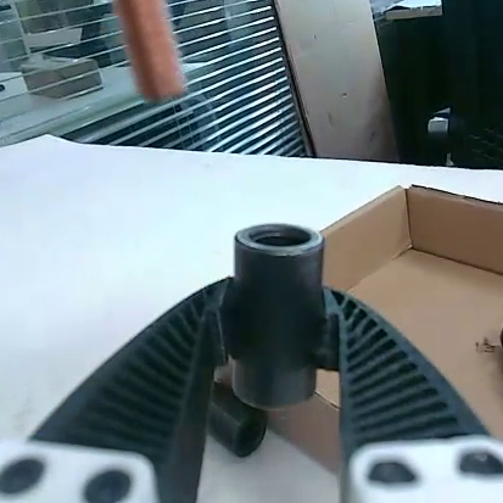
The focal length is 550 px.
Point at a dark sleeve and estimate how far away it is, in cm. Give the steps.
Pixel: (277, 266)
Edges: (275, 224), (275, 408)
Span in pixels = 408 − 224 = 184 px
Real span ≈ 3.9 cm
Depth = focal length × real span / span in pixels = 550 × 3.9 / 184 = 11.7 cm
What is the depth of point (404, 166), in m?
0.459
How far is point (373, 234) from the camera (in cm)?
30.8
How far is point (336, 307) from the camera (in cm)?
11.6
